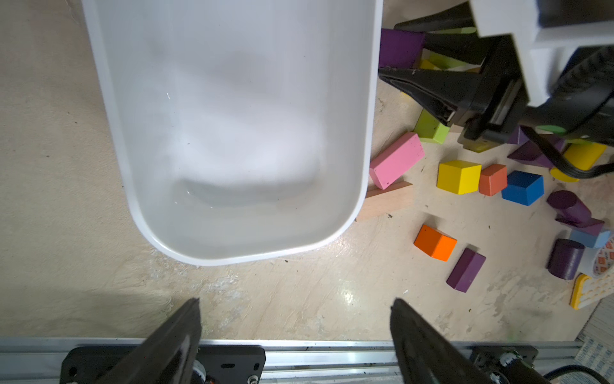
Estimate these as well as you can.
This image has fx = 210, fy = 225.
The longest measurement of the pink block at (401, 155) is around 6 centimetres.
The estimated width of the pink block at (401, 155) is 3 centimetres.
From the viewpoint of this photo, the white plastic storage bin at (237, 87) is 18 centimetres away.
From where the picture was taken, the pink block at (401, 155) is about 23 centimetres away.
